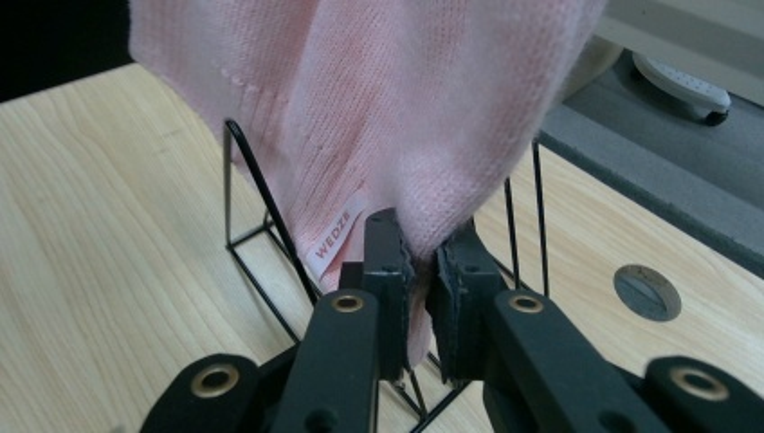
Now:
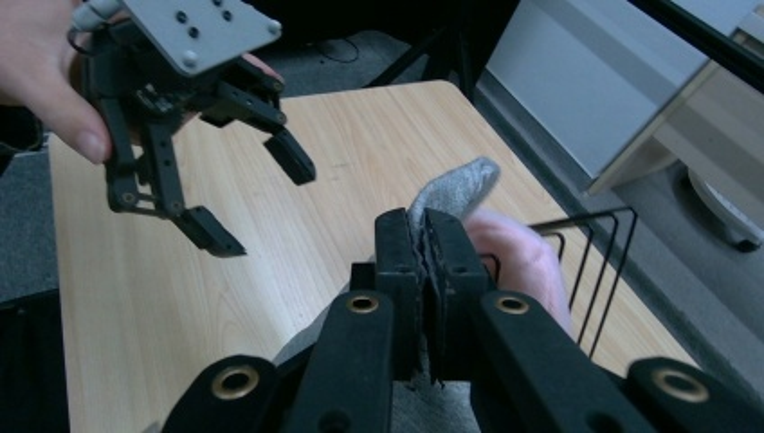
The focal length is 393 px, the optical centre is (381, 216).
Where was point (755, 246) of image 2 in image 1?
[723, 115]
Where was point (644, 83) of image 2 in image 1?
out of view
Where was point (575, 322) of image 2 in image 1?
[523, 234]
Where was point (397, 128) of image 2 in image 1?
hidden
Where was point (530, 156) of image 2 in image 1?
hidden
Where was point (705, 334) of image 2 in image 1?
[701, 219]
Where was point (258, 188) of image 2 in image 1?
[46, 192]
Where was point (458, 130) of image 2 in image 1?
hidden
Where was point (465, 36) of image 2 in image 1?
out of view
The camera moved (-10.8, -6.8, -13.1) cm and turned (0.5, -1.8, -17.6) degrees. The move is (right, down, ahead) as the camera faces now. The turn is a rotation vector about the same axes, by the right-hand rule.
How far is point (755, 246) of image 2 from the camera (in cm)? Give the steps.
In image 1: (723, 115)
Lens distortion: small
Corrected for the turn = (723, 115) rotated by (-0.5, 1.8, 17.6) degrees = (759, 229)
Disparity in y = 229 − 246 = -17 px
Pixels from centre = 229 − 216 = 13 px
Depth = (focal length × move down − pixels from centre × move ahead) / disparity = (393 × (-6.8) − 13 × (-13.1)) / (-17) = (-2672.4 − (-170.3)) / (-17) = -2502.1 / (-17) = 147.2 cm
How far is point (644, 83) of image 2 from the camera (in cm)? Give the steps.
In image 1: out of view, so can't triangulate
Depth ≈ 124.7 cm
